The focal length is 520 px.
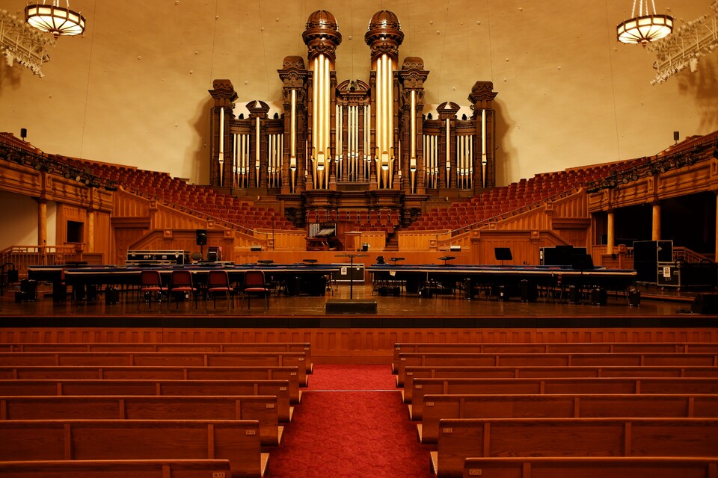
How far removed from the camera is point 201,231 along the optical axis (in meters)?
11.2

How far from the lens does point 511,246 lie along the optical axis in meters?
12.8

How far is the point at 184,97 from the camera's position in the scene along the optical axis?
18516 mm

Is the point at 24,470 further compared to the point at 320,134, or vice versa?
the point at 320,134

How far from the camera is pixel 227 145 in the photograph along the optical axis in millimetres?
17750

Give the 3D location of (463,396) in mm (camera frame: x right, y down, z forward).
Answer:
(544, 826, 2693)

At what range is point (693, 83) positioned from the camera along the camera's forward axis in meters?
13.8

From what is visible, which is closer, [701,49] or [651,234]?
[701,49]

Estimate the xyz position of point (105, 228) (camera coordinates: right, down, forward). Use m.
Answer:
(-6.96, -0.30, 14.16)

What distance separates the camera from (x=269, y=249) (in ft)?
45.3

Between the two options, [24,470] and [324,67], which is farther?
[324,67]

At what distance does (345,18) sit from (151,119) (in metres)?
7.97

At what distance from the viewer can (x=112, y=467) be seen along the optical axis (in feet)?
5.99

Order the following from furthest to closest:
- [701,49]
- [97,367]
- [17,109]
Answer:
[17,109], [701,49], [97,367]

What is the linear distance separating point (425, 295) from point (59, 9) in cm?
878

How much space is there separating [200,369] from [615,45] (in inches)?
663

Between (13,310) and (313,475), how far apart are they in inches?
235

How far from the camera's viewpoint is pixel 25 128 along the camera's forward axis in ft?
49.0

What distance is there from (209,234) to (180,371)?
9.97 m

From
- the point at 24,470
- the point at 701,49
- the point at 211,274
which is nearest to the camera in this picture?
the point at 24,470

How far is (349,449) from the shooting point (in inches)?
125

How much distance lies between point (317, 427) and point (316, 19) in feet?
53.7

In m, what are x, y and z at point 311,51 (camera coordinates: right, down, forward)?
(-1.60, -6.31, 17.38)
